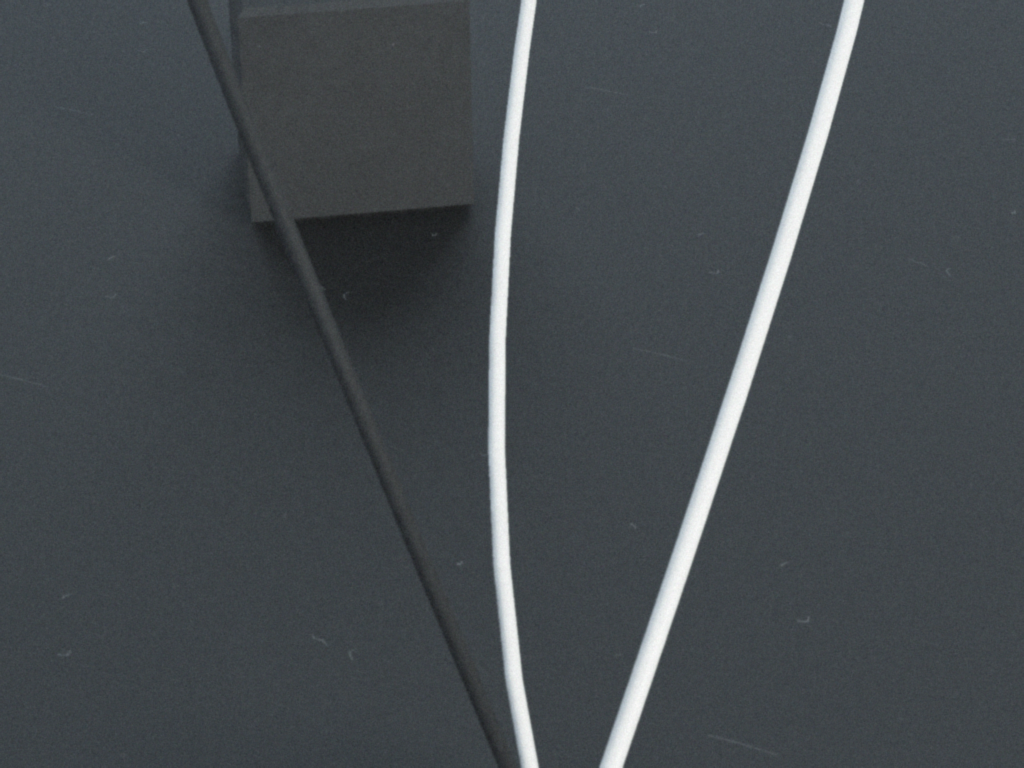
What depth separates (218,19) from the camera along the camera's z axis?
1.016 meters

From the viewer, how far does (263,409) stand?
781 mm

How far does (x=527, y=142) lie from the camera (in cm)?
92.5

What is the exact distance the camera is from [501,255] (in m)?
0.580

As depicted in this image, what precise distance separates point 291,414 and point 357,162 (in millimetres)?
120

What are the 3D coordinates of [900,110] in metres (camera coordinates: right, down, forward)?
(0.130, -0.091, 0.942)

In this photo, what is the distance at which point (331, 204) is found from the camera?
875mm

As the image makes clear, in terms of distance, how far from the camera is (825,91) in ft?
1.981

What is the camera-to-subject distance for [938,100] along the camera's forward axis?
94.9cm

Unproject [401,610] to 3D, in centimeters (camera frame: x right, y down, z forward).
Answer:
(-2.7, 5.6, 69.7)

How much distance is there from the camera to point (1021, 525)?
0.726 m

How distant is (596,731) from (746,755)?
35 millimetres

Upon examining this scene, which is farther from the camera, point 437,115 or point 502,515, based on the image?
point 437,115

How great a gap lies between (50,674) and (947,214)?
1.116 ft

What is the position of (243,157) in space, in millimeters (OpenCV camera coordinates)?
(-85, -72, 892)

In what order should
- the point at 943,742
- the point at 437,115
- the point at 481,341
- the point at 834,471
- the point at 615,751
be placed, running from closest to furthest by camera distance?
1. the point at 615,751
2. the point at 943,742
3. the point at 834,471
4. the point at 481,341
5. the point at 437,115

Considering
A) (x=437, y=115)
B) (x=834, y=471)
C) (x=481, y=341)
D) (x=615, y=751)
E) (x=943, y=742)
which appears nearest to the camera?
(x=615, y=751)

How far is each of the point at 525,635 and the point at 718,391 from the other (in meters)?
0.127

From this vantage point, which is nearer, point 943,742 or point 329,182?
point 943,742

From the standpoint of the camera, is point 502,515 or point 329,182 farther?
point 329,182

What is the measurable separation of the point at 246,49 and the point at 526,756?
0.352m

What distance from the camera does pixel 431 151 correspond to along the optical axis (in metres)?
0.872

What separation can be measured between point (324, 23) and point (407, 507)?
0.375 metres
